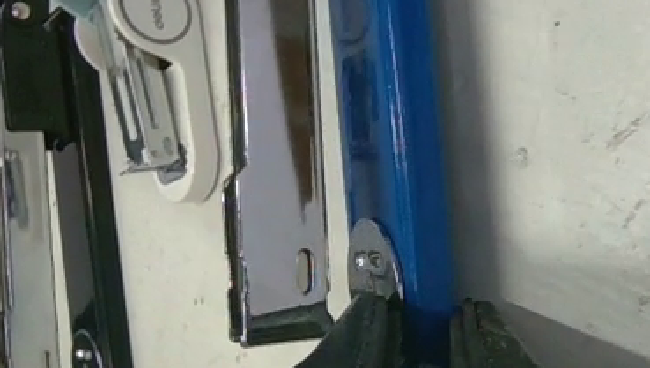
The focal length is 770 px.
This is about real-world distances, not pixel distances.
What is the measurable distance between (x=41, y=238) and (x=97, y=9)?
0.091m

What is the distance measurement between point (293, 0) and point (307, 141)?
0.028 m

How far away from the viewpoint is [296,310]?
155mm

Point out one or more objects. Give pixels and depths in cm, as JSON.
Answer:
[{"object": "small pale-blue stapler", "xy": [141, 62], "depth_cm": 22.8}, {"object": "flat chrome magazine", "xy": [273, 62], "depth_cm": 15.6}]

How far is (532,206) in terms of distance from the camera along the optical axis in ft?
0.451

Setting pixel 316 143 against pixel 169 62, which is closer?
pixel 316 143

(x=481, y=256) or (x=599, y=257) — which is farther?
(x=481, y=256)

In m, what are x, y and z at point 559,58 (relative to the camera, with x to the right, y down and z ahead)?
(0.042, -0.022, 0.132)

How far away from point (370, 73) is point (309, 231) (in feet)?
0.111

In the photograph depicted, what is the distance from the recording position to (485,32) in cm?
14.5

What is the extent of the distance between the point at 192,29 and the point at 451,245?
114mm

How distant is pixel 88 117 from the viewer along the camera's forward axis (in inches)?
11.40

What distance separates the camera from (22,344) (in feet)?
0.908

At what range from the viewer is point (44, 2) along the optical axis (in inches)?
11.44

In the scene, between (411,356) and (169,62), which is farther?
(169,62)

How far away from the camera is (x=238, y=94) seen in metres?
0.157

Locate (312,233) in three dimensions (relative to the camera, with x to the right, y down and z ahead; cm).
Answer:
(-0.2, 1.0, 15.6)

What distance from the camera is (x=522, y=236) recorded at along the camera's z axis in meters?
0.140
